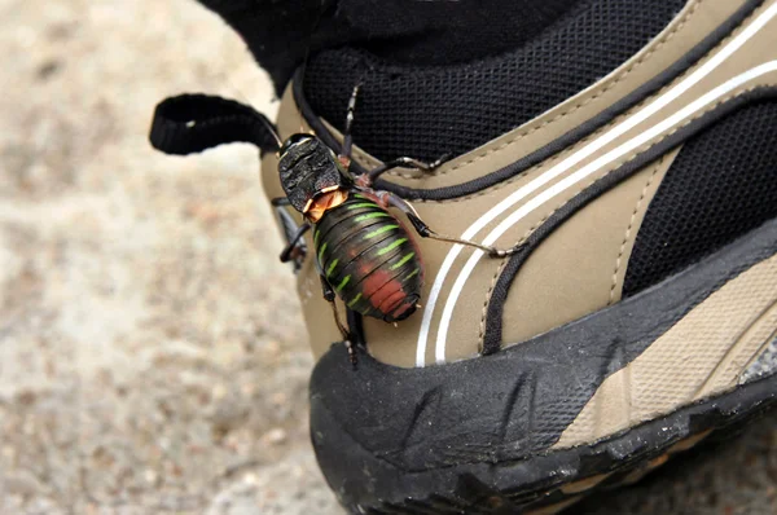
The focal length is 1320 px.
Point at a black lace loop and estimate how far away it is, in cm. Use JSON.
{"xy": [207, 124], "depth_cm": 29.1}
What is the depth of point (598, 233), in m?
0.263
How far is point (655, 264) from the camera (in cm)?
26.5
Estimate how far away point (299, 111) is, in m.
0.282
